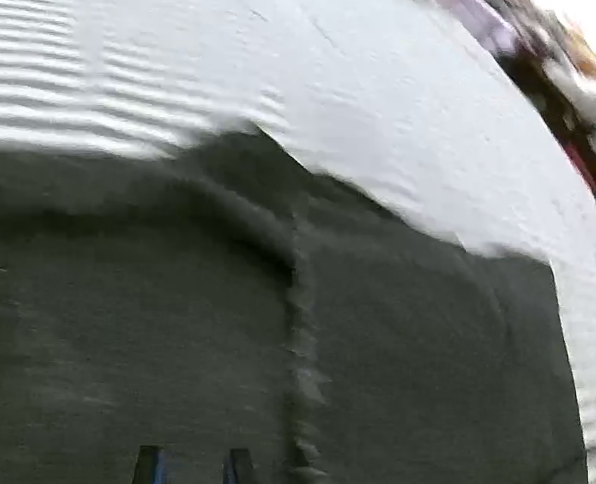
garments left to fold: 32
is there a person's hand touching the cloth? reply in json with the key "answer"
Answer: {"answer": "no"}
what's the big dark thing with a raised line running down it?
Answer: it's a piece of dark fabric, probably a garment, with a seam or fold in it.
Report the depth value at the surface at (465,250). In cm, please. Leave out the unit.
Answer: 34
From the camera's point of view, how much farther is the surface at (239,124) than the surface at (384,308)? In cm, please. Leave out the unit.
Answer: 4
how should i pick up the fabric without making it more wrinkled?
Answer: pinch it gently near an edge and lift slowly so it doesn't bunch up.
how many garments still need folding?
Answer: there are 32 garments left to fold.
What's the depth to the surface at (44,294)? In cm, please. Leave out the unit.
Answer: 16
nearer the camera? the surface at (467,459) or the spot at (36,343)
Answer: spot at (36,343)
